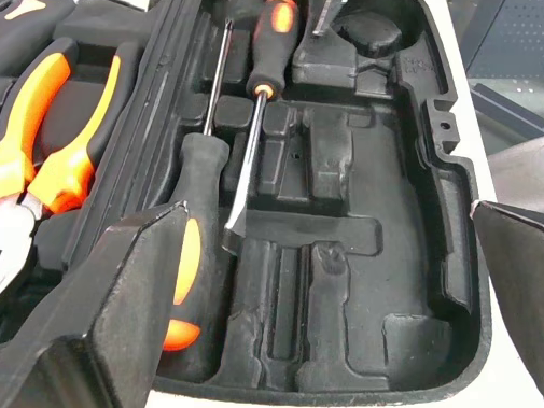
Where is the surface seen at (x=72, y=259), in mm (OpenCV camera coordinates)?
(-70, 20, 154)

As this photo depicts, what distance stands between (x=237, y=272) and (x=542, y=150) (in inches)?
13.47

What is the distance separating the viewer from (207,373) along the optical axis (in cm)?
14.8

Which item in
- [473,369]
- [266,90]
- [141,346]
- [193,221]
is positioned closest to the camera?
[141,346]

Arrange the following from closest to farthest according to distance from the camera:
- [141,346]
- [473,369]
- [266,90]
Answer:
[141,346] → [473,369] → [266,90]

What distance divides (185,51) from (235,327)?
142 mm

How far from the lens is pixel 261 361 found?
14.4 centimetres

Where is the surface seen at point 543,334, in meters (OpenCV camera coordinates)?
(0.048, 0.023, 0.073)

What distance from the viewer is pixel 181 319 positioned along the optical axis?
0.489 ft

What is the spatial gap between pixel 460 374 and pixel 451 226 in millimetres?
57

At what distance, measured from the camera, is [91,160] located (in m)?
0.18

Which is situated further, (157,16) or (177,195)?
(157,16)

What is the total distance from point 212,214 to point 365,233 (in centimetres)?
6.5

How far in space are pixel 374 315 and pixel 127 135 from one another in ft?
0.42

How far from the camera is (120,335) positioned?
6.7 cm

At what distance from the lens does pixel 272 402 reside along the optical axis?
13.5 cm

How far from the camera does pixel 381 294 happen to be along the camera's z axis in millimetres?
167

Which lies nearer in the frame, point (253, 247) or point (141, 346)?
point (141, 346)

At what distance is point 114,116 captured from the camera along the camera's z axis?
19.2 cm

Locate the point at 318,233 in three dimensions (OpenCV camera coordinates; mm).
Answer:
(20, 12, 181)

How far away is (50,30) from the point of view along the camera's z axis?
0.23 m

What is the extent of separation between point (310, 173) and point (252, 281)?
0.180 ft
